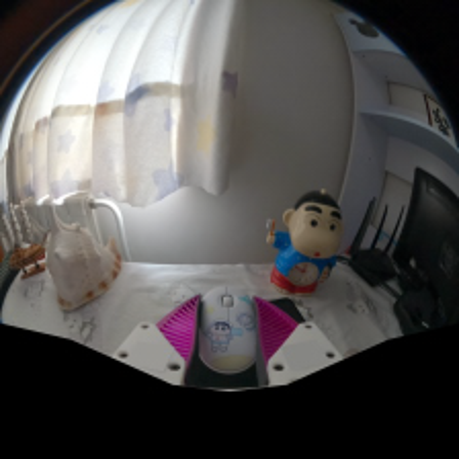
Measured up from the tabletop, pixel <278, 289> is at 0.0 cm.
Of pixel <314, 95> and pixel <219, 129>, pixel <219, 129> is lower.
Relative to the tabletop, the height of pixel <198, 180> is 15.4 cm.
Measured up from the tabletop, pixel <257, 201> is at 9.0 cm.
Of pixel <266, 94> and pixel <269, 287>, pixel <269, 287> is lower.
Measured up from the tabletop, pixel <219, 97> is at 39.9 cm.
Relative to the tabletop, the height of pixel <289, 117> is 39.6 cm.
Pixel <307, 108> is 45.1 cm above the tabletop.
